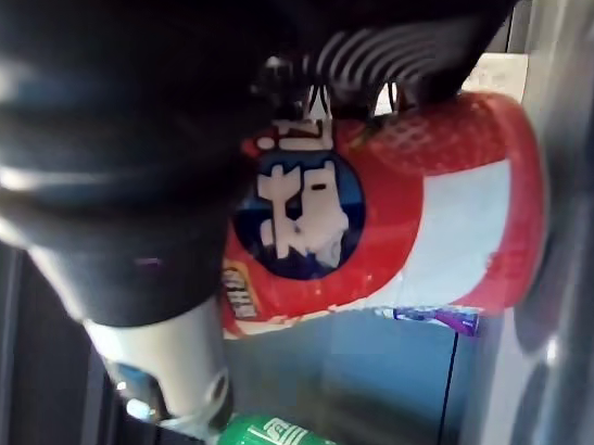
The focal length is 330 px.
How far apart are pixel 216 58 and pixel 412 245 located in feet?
0.21

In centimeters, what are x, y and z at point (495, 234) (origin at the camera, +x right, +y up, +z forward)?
(5.1, -0.3, 8.7)

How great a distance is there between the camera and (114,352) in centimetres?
7.2

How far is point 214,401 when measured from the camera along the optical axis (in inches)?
3.39

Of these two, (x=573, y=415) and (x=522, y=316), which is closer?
(x=573, y=415)

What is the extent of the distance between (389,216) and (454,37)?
0.130 feet

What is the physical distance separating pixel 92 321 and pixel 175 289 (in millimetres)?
20

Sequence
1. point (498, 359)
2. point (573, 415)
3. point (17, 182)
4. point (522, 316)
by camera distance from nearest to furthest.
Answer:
point (17, 182), point (573, 415), point (522, 316), point (498, 359)

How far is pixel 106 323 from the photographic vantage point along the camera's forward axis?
0.07 metres

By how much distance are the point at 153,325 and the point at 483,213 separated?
84 mm

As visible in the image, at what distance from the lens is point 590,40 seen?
99 millimetres

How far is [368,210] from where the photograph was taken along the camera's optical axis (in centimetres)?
8.6

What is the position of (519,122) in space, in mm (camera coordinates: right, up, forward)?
(58, 26, 89)

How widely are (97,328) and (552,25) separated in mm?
225

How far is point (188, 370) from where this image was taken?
7.8cm

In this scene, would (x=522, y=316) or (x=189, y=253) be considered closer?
(x=189, y=253)

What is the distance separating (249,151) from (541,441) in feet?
0.37

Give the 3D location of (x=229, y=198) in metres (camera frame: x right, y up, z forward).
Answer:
(-0.012, 0.004, 0.059)

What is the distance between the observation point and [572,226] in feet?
0.28

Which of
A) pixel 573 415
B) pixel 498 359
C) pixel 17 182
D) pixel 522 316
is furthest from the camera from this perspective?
pixel 498 359

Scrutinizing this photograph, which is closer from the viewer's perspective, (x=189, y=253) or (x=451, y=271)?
(x=189, y=253)

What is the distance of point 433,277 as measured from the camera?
90mm

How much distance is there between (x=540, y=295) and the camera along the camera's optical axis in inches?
4.06
